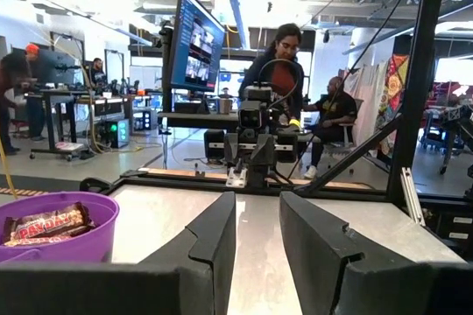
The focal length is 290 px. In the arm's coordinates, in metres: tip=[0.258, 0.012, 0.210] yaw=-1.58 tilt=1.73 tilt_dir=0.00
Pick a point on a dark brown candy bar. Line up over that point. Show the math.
Dark brown candy bar: at (46, 224)
Where the gripper would land: below the picture
Gap right in the picture: about -0.232 m
Gap up in the picture: about 0.216 m
Picture right, in the arm's axes = (cos(yaw), sin(yaw)) = (cos(-1.58), sin(-1.58)) = (-0.009, -1.000)
Picture up, in the arm's axes = (-sin(yaw), cos(yaw)) = (1.000, -0.009)
Move = gap right * picture right + gap up * picture up = -0.232 * (-0.009, -1.000) + 0.216 * (1.000, -0.009) = (0.218, 0.230) m
Target = tip + move = (0.258, 0.012) + (0.218, 0.230) = (0.476, 0.242) m
Distance to move = sqrt(0.218^2 + 0.230^2) = 0.317 m
Lined up before the move (within 0.02 m)? 0.317 >= 0.02, so no
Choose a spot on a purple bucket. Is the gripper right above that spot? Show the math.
Purple bucket: at (87, 248)
Where the gripper would land: below the picture
Gap right in the picture: about -0.158 m
Gap up in the picture: about 0.166 m
Picture right, in the arm's axes = (cos(yaw), sin(yaw)) = (cos(-1.58), sin(-1.58)) = (-0.009, -1.000)
Picture up, in the arm's axes = (-sin(yaw), cos(yaw)) = (1.000, -0.009)
Move = gap right * picture right + gap up * picture up = -0.158 * (-0.009, -1.000) + 0.166 * (1.000, -0.009) = (0.167, 0.157) m
Target = tip + move = (0.258, 0.012) + (0.167, 0.157) = (0.425, 0.169) m
Distance to move = sqrt(0.167^2 + 0.157^2) = 0.229 m
Lined up (within 0.02 m)? 0.229 >= 0.02, so no
